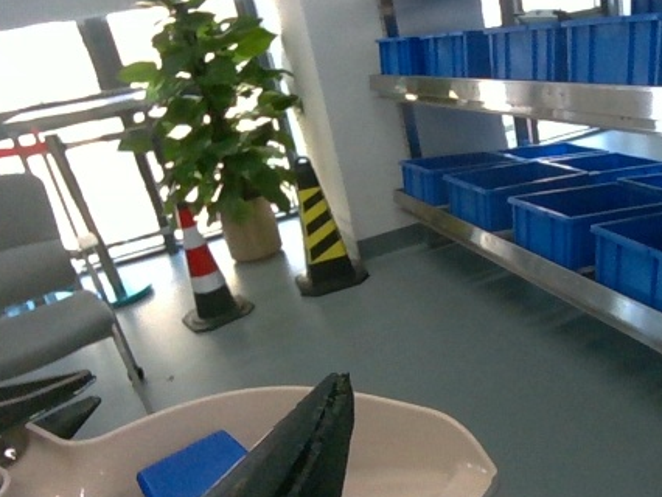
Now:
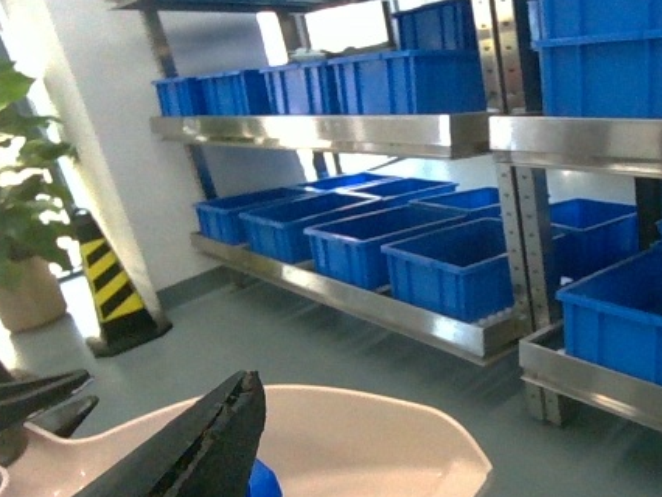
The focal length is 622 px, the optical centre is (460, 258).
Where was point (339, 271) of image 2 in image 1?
[540, 245]
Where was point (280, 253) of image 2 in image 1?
[479, 219]
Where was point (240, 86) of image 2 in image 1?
[461, 47]
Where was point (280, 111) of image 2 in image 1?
[500, 74]
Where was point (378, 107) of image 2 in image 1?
[612, 76]
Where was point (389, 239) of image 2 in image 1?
[599, 219]
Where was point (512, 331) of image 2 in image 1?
out of view
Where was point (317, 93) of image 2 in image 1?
[543, 58]
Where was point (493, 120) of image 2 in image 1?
out of view
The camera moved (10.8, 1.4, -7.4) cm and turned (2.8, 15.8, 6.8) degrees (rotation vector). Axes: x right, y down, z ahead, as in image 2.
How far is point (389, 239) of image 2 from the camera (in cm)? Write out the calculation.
In image 1: (599, 219)
Lens distortion: small
With the camera's turn undone = (599, 219) rotated by (-2.8, -15.8, -6.8) degrees = (422, 244)
Shift in x = 422 - 389 = 33 px
Pixels from centre = 422 - 460 = -38 px
Depth = (focal length * move right - pixels from centre * move ahead) / shift = (622 * 10.8 - (-38) * (-7.4)) / 33 = (6717.6 - 281.2) / 33 = 6436.4 / 33 = 195.0 cm
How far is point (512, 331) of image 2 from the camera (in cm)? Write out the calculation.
In image 1: out of view, so can't triangulate
Depth by eye ~ 166.1 cm
